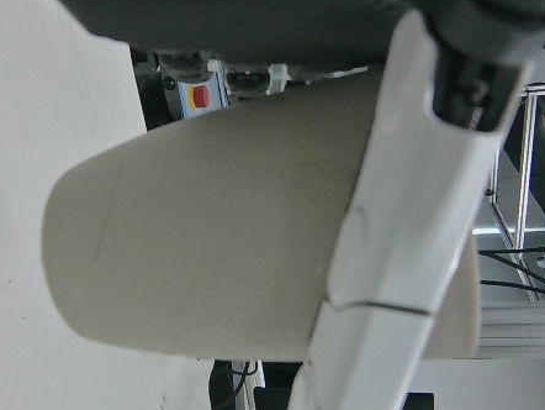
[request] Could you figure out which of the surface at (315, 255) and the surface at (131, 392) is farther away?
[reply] the surface at (131, 392)
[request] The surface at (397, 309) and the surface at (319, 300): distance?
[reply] about 1.0 in
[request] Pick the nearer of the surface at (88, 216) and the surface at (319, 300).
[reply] the surface at (319, 300)
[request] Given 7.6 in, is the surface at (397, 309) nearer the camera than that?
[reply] yes
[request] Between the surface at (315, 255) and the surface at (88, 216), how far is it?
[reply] about 2.3 in
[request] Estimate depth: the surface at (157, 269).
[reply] about 4.9 in
